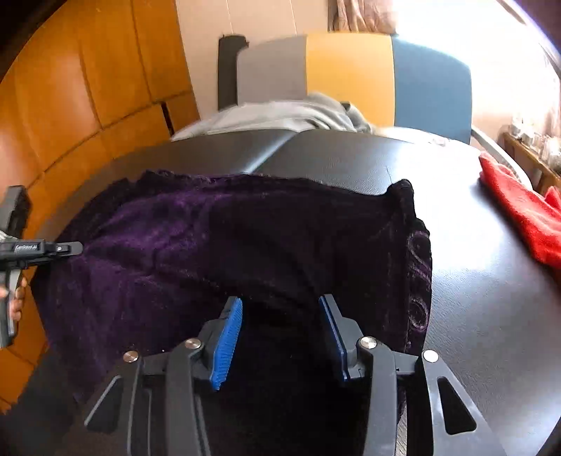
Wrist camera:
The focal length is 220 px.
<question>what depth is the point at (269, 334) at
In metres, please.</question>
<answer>0.112 metres.</answer>
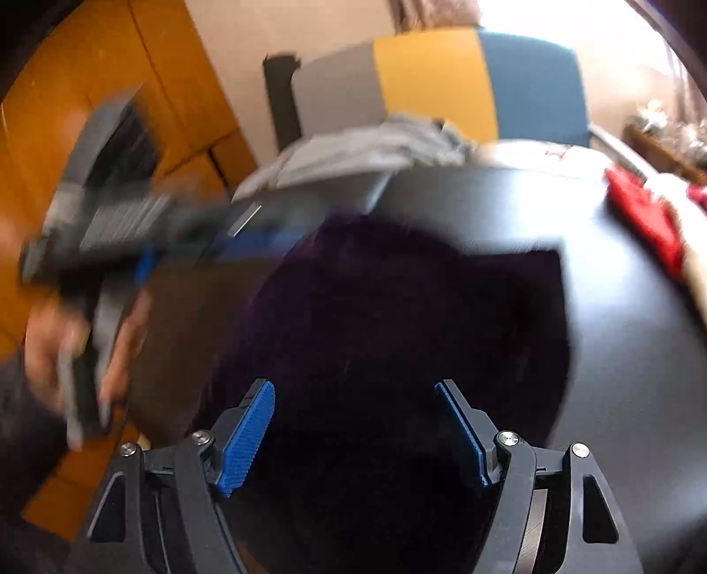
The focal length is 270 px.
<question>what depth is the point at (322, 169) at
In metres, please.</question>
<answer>0.742 metres.</answer>
